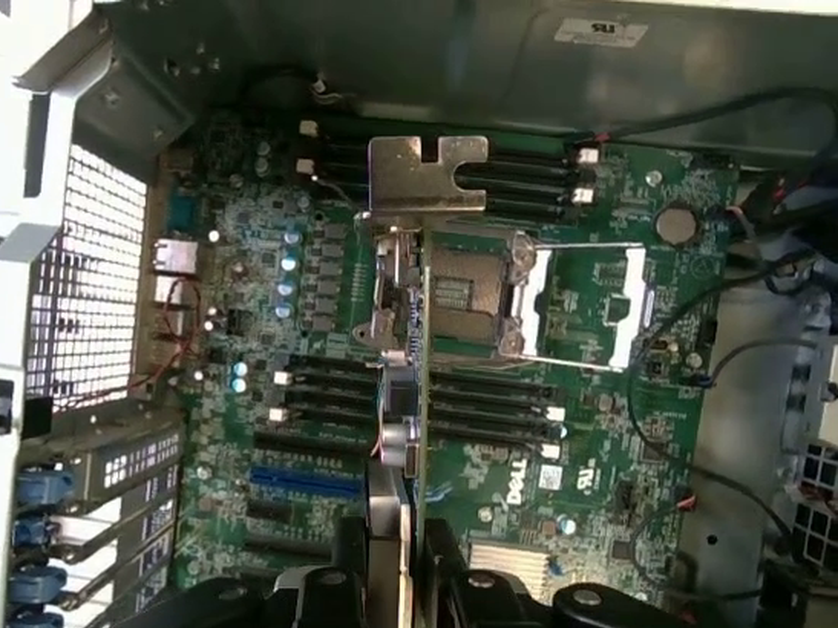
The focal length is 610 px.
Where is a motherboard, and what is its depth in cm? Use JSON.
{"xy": [543, 481], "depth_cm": 33.4}
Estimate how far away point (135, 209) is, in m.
0.300
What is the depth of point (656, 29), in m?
0.211
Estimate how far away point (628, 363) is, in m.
0.278
